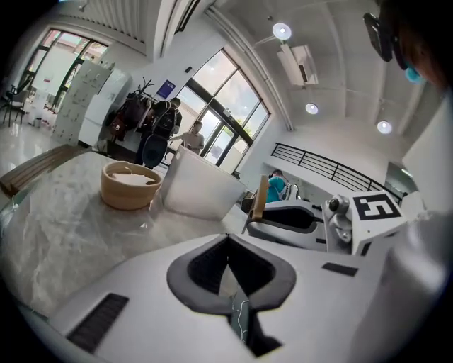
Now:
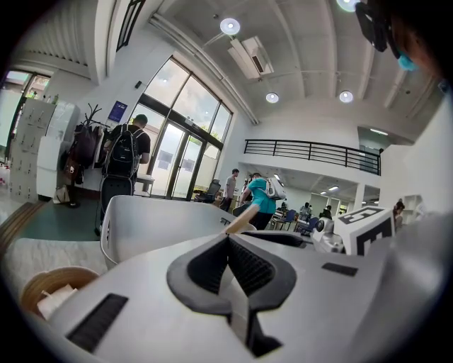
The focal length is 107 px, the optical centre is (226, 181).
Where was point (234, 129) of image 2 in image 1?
[268, 129]
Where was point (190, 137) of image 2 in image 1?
[224, 126]
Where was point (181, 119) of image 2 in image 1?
[220, 109]
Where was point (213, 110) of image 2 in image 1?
[252, 107]
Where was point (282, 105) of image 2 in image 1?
[320, 118]
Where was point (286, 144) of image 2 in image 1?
[314, 158]
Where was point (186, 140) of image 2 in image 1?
[220, 128]
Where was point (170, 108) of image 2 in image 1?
[213, 97]
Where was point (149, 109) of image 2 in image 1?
[194, 93]
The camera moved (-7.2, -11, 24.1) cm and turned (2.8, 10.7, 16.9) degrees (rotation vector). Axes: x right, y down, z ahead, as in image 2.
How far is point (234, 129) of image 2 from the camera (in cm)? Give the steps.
In image 1: (268, 129)
Lens distortion: too large to triangulate
Depth: about 484.0 cm
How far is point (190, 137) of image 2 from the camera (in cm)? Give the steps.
In image 1: (224, 126)
Lens distortion: small
Without the rotation = (224, 126) rotated by (-2.8, -10.7, -16.9) degrees = (189, 137)
Disparity in x = 189 - 190 = -1 px, too small to triangulate
Depth: about 349.4 cm
